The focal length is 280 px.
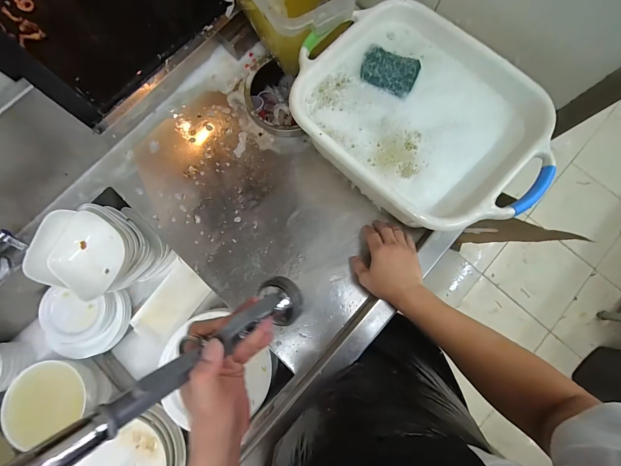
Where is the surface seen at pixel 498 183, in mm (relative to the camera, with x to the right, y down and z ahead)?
(292, -77, 441)

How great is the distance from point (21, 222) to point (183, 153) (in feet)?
1.179

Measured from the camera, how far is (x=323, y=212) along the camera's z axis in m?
0.594

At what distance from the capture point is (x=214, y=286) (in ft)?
1.875

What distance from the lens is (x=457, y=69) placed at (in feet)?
1.662

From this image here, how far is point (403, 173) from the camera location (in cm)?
48.5

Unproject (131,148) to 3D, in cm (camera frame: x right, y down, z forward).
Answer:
(-39.5, -18.6, 62.5)

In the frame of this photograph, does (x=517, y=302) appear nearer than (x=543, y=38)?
No

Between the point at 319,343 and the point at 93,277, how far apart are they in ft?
1.549

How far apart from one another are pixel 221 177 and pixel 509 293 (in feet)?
4.525

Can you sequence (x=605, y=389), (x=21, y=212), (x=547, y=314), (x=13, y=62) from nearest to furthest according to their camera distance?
(x=13, y=62)
(x=21, y=212)
(x=605, y=389)
(x=547, y=314)

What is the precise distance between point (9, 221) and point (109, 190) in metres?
0.188

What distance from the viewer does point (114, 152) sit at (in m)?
0.622

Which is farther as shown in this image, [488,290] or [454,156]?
[488,290]

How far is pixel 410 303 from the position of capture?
458 millimetres

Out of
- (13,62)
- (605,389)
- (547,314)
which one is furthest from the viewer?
(547,314)

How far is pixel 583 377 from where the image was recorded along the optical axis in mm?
1177

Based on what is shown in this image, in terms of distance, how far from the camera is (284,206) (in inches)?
23.91

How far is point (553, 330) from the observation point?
1291mm

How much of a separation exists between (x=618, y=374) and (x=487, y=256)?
57.8 cm

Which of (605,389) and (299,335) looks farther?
(605,389)

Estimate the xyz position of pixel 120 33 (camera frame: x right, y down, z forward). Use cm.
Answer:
(-50.1, -52.5, 74.6)

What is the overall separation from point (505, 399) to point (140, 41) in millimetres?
1117
